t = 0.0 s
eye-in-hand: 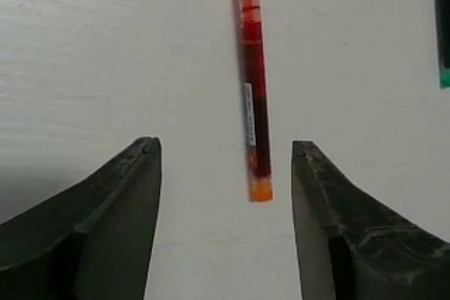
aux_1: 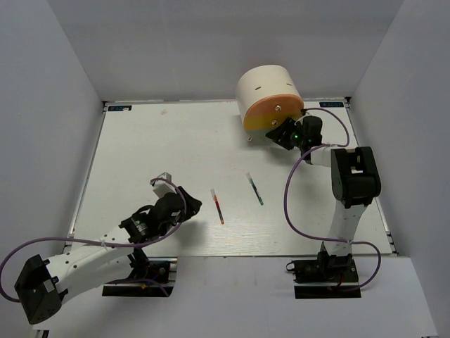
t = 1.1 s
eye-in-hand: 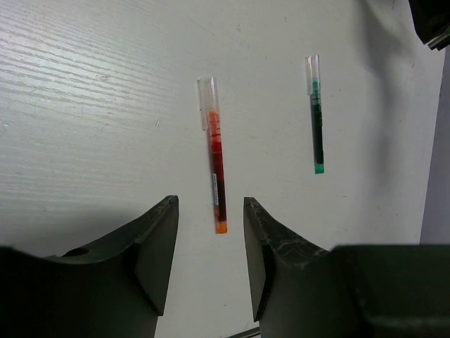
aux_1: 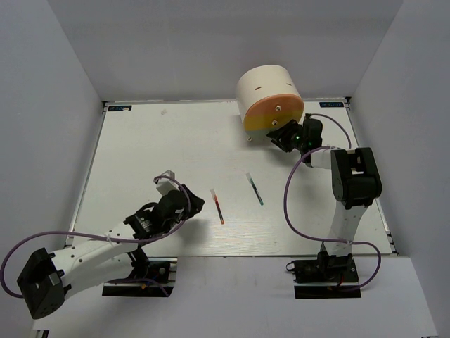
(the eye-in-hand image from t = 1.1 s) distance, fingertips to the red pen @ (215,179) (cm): 10.1
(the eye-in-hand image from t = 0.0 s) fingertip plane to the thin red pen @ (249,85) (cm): 8.2
